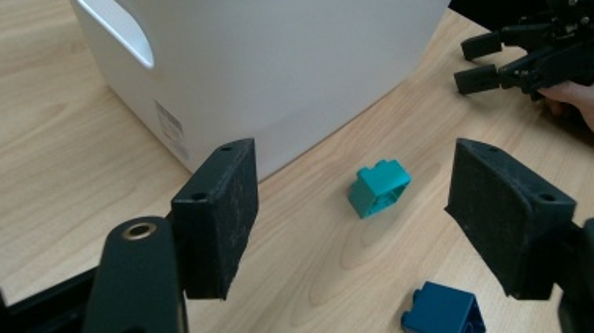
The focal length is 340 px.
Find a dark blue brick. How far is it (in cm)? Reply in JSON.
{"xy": [443, 311], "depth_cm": 18.2}
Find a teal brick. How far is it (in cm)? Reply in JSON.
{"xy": [377, 187], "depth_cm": 21.7}
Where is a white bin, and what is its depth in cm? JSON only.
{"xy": [286, 51], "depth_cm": 14.8}
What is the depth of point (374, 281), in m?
0.210
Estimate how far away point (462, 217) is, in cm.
9.4
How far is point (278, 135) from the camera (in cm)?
19.9
